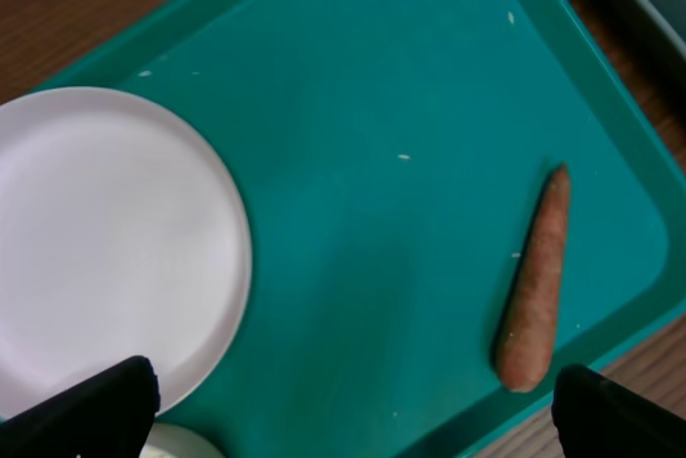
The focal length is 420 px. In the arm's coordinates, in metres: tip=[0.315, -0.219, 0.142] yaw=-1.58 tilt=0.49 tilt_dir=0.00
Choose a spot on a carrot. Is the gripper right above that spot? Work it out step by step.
Carrot: pixel (536, 290)
Spot straight below the gripper: (355, 299)
Offset right in the picture ≈ 0.096 m
Offset up in the picture ≈ 0.009 m
Picture right, in the arm's axes = (cos(yaw), sin(yaw)) = (cos(-1.58), sin(-1.58)) = (-0.009, -1.000)
Picture up, in the arm's axes = (-sin(yaw), cos(yaw)) = (1.000, -0.009)
Move = offset right × picture right + offset up × picture up = 0.096 × (-0.009, -1.000) + 0.009 × (1.000, -0.009) = (0.008, -0.096) m
Target = tip + move = (0.315, -0.219) + (0.008, -0.096) = (0.323, -0.315) m
Length of the move = √(0.008² + (-0.096)²) = 0.096 m
Lined up (within 0.02 m)? 0.096 ≥ 0.02, so no
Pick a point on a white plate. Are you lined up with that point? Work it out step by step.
White plate: pixel (73, 245)
Spot straight below the gripper: (355, 299)
Offset right in the picture ≈ -0.164 m
Offset up in the picture ≈ 0.029 m
Picture right, in the arm's axes = (cos(yaw), sin(yaw)) = (cos(-1.58), sin(-1.58)) = (-0.009, -1.000)
Picture up, in the arm's axes = (-sin(yaw), cos(yaw)) = (1.000, -0.009)
Move = offset right × picture right + offset up × picture up = -0.164 × (-0.009, -1.000) + 0.029 × (1.000, -0.009) = (0.030, 0.164) m
Target = tip + move = (0.315, -0.219) + (0.030, 0.164) = (0.345, -0.055) m
Length of the move = √(0.030² + 0.164²) = 0.167 m
Lined up (within 0.02 m)? 0.167 ≥ 0.02, so no
